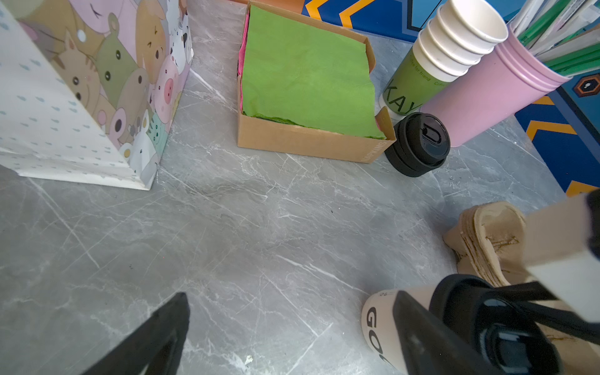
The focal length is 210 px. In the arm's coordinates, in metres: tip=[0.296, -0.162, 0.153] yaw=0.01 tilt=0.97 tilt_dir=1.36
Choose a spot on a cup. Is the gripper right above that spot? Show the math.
Cup: at (376, 321)
Going straight down, the gripper lands at: (252, 299)
Error right in the picture ~ 0.120 m
Error up in the picture ~ -0.019 m
Picture right, in the arm's axes = (cos(yaw), sin(yaw)) = (cos(0.01), sin(0.01)) = (1.000, 0.010)
Picture up, in the arm's axes = (-sin(yaw), cos(yaw)) = (-0.010, 1.000)
Move = error right * picture right + error up * picture up = 0.120 * (1.000, 0.010) + (-0.019) * (-0.010, 1.000) = (0.120, -0.018) m
Goal = tip + move = (0.296, -0.162) + (0.120, -0.018) = (0.416, -0.180) m
Length of the move = sqrt(0.120**2 + (-0.018)**2) = 0.121 m
Lined up (within 0.02 m)? 0.121 >= 0.02, so no
